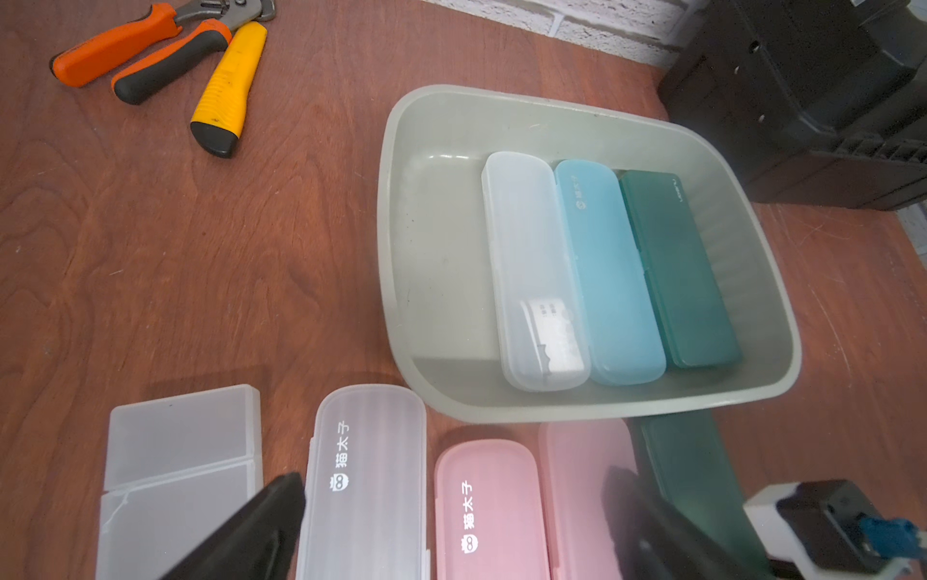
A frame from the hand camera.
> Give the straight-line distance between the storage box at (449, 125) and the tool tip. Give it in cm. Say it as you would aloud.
Twenty-eight centimetres
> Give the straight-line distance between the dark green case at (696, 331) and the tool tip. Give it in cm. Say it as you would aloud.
Twenty-nine centimetres
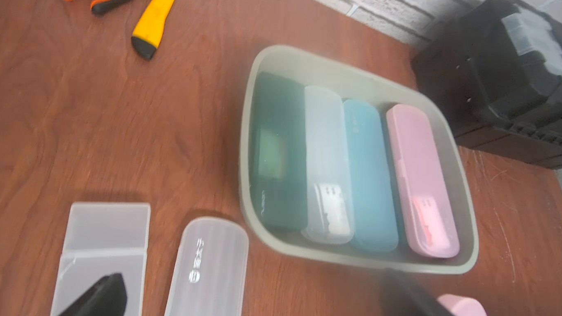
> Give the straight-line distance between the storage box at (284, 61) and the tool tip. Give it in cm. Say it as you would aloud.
Thirty-four centimetres
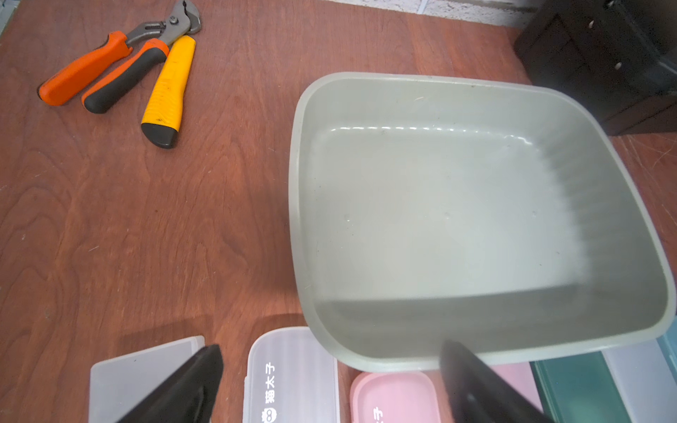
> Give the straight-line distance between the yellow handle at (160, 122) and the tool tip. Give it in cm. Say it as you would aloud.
Twenty-eight centimetres
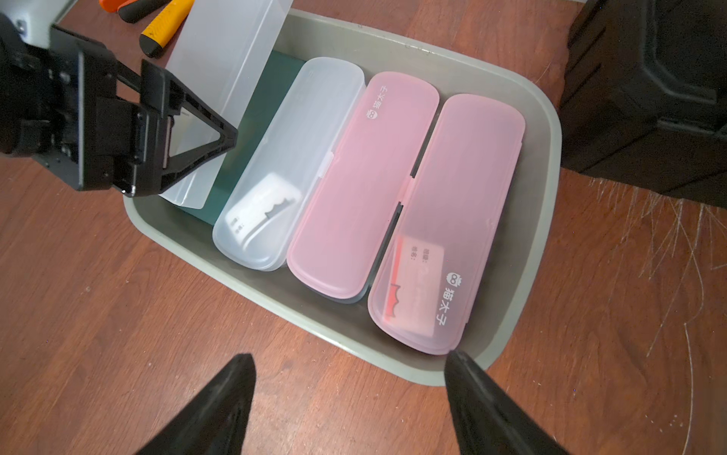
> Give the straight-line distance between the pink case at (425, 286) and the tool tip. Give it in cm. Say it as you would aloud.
Twelve centimetres
